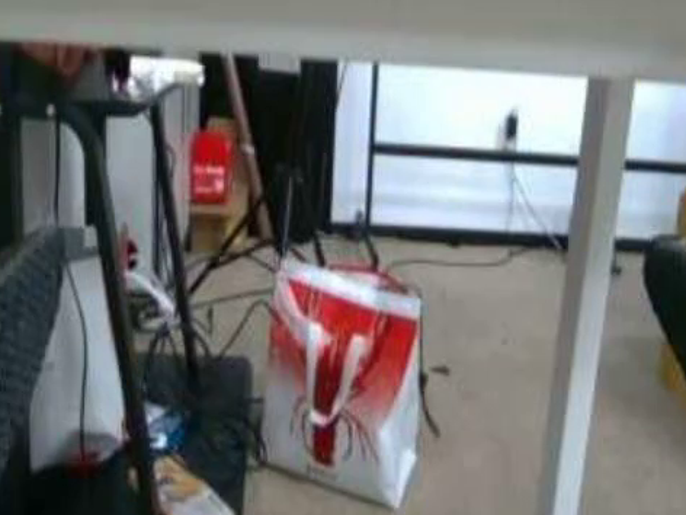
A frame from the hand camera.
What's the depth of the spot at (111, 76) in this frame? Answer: I'd estimate 100.3 cm.
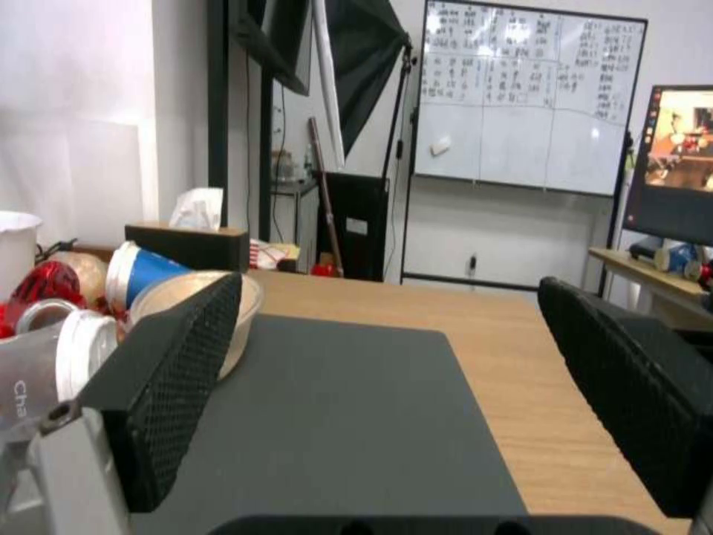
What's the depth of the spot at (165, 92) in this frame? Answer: I'd estimate 83.0 cm.
